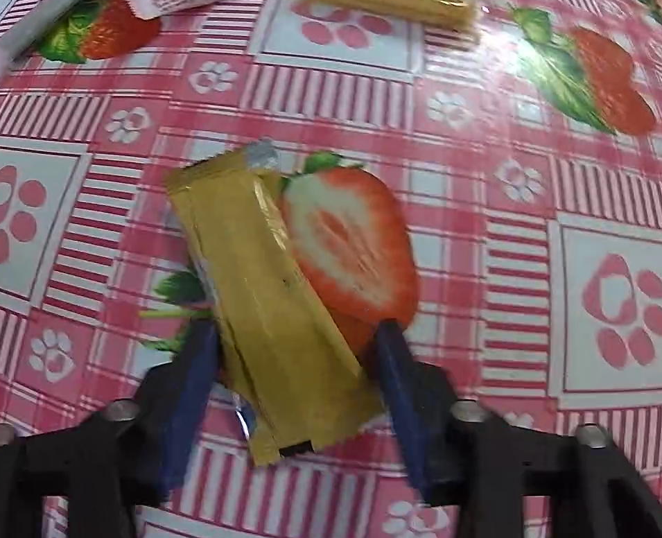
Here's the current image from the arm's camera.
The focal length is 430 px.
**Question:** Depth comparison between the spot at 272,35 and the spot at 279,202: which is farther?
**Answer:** The spot at 272,35

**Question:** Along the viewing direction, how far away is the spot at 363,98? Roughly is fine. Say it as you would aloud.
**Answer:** One hundred fifty-seven millimetres

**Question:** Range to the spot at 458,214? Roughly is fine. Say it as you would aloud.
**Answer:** One hundred forty-five millimetres

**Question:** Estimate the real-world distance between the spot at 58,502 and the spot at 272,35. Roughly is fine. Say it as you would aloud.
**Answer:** Two hundred two millimetres

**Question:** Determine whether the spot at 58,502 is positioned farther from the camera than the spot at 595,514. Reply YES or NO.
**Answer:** YES

